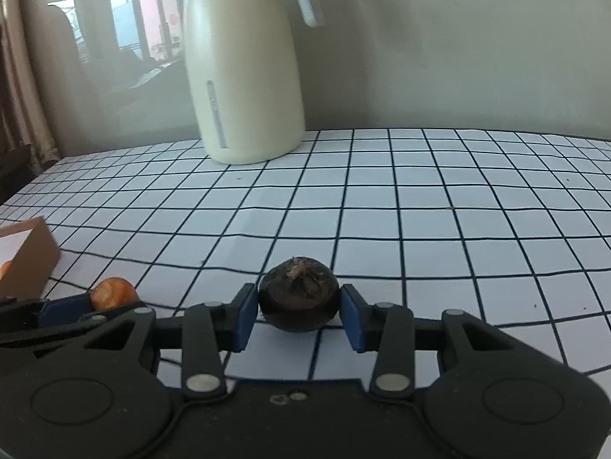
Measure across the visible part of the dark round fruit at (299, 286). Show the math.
True span: about 3.3 cm
Opposite edges: (299, 256), (299, 331)
Span in the image = 331 - 256 = 75 px
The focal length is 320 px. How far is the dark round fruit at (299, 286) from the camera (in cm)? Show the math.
Depth = focal length * true span / span in the image = 320 * 3.3 / 75 = 14.1 cm
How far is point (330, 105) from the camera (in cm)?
44.3
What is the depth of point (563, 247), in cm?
18.3
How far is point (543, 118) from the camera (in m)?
0.368
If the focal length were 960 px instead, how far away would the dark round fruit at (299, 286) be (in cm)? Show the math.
Depth = focal length * true span / span in the image = 960 * 3.3 / 75 = 42.2 cm
